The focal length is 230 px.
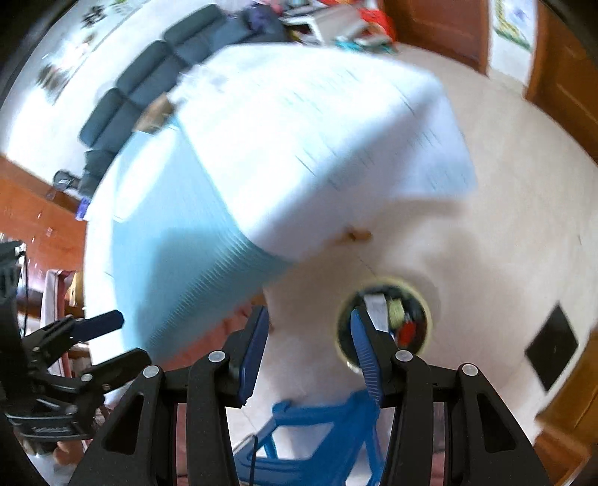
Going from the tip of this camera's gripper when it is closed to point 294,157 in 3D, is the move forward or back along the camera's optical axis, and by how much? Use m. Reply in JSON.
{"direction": "forward", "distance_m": 0.067}

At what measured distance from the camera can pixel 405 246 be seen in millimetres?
840

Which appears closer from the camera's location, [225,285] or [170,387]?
[170,387]

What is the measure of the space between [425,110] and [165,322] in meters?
0.37

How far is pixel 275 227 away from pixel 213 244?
0.06m

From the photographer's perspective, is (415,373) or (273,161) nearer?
(415,373)

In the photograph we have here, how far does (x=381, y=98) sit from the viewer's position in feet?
0.61

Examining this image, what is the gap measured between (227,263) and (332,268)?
0.73m

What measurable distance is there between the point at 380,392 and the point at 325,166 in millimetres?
178

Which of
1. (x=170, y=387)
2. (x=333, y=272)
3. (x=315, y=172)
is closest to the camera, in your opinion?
(x=170, y=387)

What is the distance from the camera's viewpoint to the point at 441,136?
226mm

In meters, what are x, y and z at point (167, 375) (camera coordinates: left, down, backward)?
(0.055, 0.046, -0.067)

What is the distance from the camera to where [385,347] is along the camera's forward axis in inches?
3.35

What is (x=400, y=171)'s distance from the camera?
259 millimetres

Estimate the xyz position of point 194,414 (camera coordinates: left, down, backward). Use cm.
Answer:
(3.4, 4.7, -5.0)

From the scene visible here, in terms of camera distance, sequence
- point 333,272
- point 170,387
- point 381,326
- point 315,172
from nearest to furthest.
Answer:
point 170,387 → point 315,172 → point 381,326 → point 333,272

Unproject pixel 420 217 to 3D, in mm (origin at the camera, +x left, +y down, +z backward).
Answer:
(-459, -158, -844)

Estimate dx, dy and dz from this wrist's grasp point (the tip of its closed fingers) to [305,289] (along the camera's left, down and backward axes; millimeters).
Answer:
(11, 97, -806)

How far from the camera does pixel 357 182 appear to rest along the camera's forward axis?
0.23 meters

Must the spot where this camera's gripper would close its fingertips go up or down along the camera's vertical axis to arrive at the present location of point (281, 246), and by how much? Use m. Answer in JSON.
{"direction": "up", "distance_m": 0.046}

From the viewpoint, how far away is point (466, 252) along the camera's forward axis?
0.75 metres

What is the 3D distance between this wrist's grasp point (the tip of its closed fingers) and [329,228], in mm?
147

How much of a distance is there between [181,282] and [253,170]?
0.13 meters

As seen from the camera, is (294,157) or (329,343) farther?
(329,343)

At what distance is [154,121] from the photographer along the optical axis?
1.145 ft

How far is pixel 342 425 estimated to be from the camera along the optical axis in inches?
20.09

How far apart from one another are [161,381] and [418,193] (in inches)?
14.62
